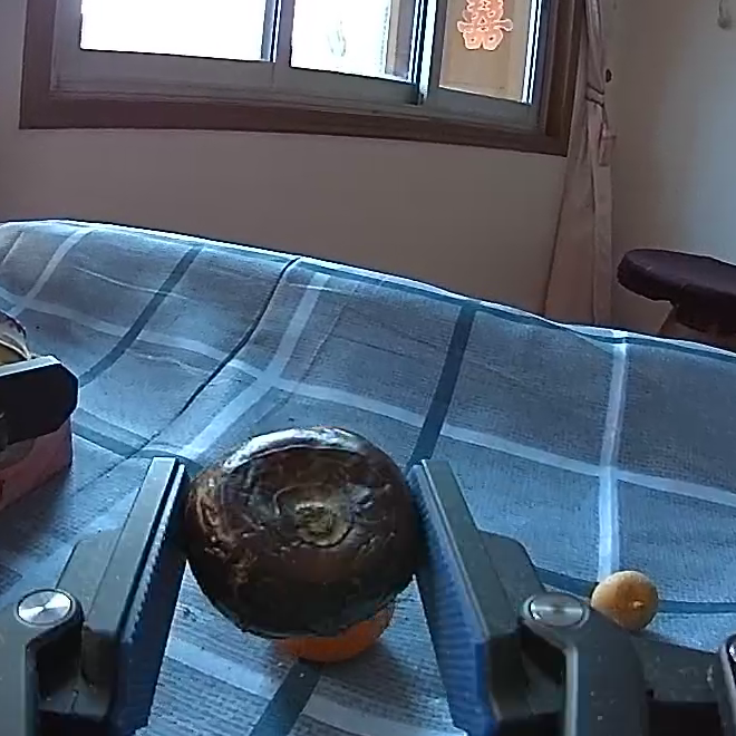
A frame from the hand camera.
A tight bounding box around the small fruit located at (622, 596) must grow to also include the dark brown fruit located at (300, 525). Which side edge has to be pushed outward, the left or right one?
Answer: left
Is the list [the small fruit located at (622, 596), the dark brown fruit located at (300, 525)] already sorted by image x from largest to smallest, with x growing rightward?
Answer: yes
If this were one lens of a stereo pair, which would show the larger disparity between left and right images: the small fruit located at (622, 596) or the dark brown fruit located at (300, 525)?
Answer: the dark brown fruit
